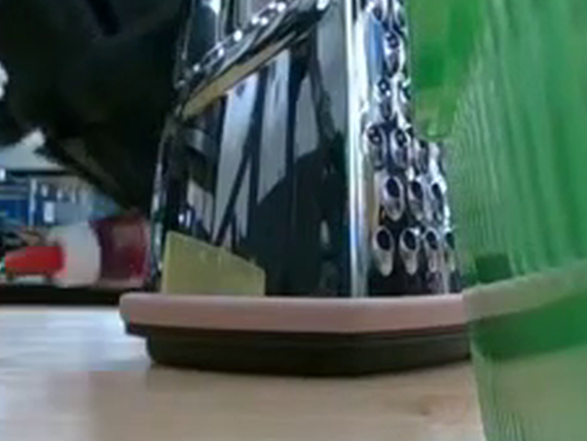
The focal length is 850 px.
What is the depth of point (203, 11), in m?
0.352
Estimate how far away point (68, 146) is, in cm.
38.6
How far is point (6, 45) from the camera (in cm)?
37.9
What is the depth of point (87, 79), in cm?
32.3
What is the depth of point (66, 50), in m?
0.380
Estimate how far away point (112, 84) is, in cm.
32.5
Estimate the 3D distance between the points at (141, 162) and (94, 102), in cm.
8.2
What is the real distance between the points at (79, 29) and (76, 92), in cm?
6.0
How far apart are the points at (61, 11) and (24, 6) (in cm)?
1.5
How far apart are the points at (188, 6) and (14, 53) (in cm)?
9.3
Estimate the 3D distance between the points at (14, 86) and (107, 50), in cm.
9.8
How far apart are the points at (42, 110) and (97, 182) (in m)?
0.044
